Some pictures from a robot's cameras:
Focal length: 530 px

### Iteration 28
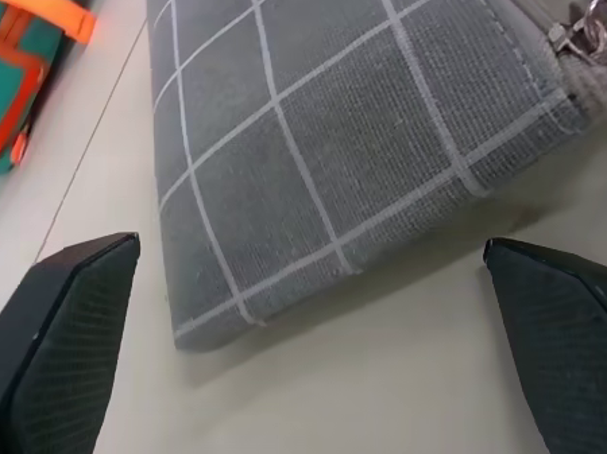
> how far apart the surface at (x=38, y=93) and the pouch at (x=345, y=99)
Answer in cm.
43.9
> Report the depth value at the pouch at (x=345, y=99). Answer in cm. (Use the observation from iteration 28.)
11.1
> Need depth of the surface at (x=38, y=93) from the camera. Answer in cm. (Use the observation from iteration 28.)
46.2

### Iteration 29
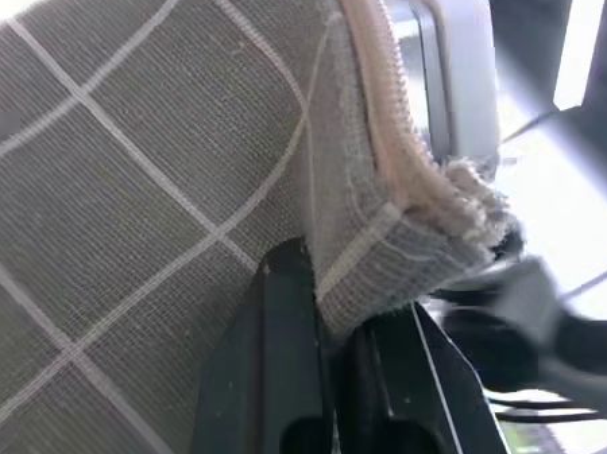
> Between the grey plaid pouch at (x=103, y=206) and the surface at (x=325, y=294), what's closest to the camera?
surface at (x=325, y=294)
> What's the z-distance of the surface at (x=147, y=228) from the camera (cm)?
9.7
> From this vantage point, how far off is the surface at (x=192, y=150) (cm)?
10.3

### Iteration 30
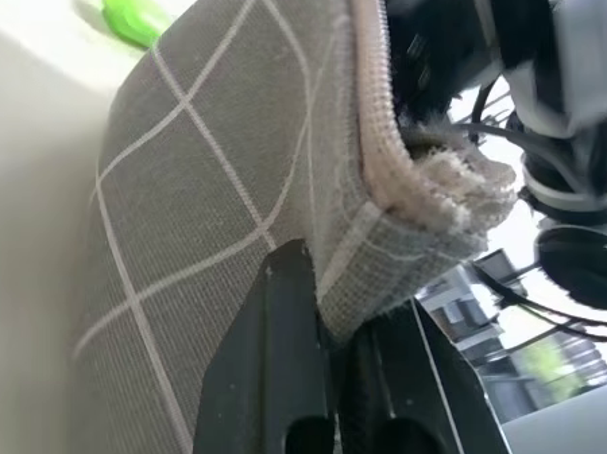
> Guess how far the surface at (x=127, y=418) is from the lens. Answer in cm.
10.6
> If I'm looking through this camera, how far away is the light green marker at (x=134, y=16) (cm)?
26.4
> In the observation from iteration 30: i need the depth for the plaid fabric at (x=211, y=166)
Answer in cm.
12.2
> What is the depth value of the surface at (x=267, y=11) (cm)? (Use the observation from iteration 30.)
12.1
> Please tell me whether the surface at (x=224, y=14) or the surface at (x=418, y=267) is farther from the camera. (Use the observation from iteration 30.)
surface at (x=224, y=14)
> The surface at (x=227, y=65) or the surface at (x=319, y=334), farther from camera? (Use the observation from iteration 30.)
surface at (x=227, y=65)
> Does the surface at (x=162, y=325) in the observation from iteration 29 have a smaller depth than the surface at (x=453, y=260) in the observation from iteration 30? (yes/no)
No.
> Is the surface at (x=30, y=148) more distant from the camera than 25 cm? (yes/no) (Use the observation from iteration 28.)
Yes.
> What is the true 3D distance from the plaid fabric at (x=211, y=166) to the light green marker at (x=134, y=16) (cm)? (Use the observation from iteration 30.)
18.2
